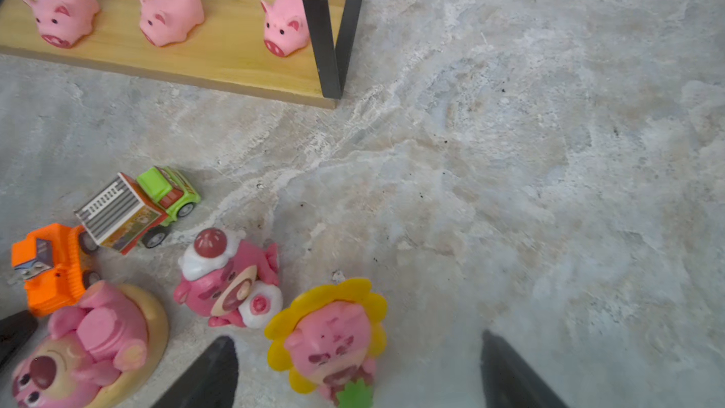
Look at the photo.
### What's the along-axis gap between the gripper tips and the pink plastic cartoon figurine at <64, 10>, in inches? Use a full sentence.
The gripper's remaining advance to be level with the pink plastic cartoon figurine at <64, 10> is 7.6 in.

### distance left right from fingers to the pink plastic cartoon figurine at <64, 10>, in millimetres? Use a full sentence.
Measured left/right from the fingertips, the pink plastic cartoon figurine at <64, 10> sits 199 mm to the left.

